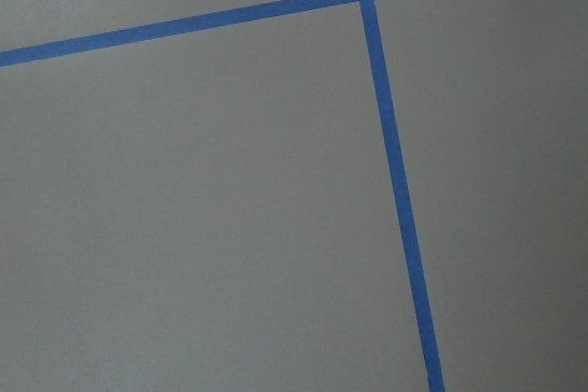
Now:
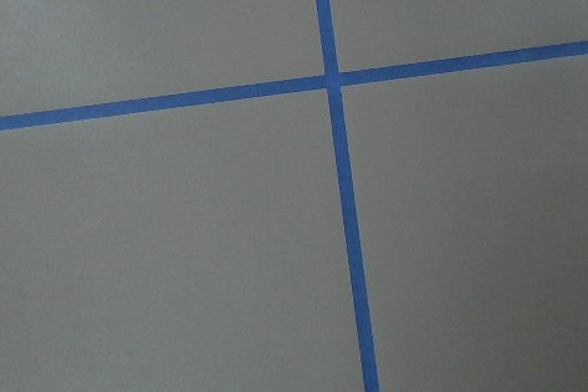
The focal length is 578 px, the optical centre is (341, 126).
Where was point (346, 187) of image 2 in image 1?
[385, 106]
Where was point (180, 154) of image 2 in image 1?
[207, 81]
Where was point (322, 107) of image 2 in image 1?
[355, 23]
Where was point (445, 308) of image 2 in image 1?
[495, 226]
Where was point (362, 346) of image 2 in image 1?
[410, 269]
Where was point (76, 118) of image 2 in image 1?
[92, 48]
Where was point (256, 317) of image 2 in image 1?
[298, 246]
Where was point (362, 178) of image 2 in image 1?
[402, 96]
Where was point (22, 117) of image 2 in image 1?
[34, 49]
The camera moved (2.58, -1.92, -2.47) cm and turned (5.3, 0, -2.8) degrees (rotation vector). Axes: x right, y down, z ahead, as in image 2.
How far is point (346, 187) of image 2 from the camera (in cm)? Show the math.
In image 1: (385, 106)
Lens distortion: small
Without the rotation = (385, 106) rotated by (-5.3, 0, 2.8) degrees = (385, 162)
Disparity in x = 385 - 346 = 39 px
Pixels from centre = 385 - 341 = 44 px
Depth = (focal length × move right - pixels from centre × move ahead) / disparity = (578 × 2.58 - 44 × (-2.47)) / 39 = (1491.24 - (-108.68)) / 39 = 1599.92 / 39 = 41.0 cm
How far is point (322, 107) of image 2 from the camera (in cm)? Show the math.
In image 1: (355, 23)
Lens distortion: small
Without the rotation = (355, 23) rotated by (-5.3, 0, 2.8) degrees = (358, 78)
Disparity in x = 358 - 322 = 36 px
Pixels from centre = 358 - 341 = 17 px
Depth = (focal length × move right - pixels from centre × move ahead) / disparity = (578 × 2.58 - 17 × (-2.47)) / 36 = (1491.24 - (-41.99)) / 36 = 1533.23 / 36 = 42.6 cm
